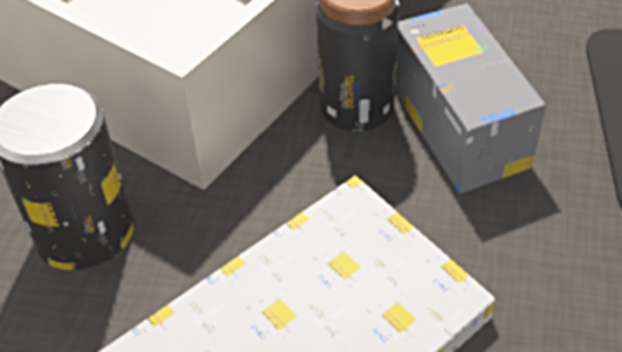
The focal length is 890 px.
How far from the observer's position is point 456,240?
26.08 inches

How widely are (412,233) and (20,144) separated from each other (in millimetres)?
259

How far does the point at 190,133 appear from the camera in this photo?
0.658m

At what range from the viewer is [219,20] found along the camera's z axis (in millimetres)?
822

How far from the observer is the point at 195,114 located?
0.646m

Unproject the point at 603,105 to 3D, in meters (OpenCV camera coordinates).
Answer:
(0.246, -0.058, 0.728)

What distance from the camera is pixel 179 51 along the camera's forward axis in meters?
0.797

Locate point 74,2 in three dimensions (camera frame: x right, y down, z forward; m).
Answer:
(-0.209, -0.157, 0.842)

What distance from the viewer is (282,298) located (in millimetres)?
613

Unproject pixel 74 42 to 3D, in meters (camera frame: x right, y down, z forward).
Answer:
(-0.165, -0.096, 0.668)

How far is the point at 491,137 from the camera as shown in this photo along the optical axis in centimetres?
64.9

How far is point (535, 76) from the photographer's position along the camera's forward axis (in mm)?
767

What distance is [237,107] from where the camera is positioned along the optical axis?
68.9 cm
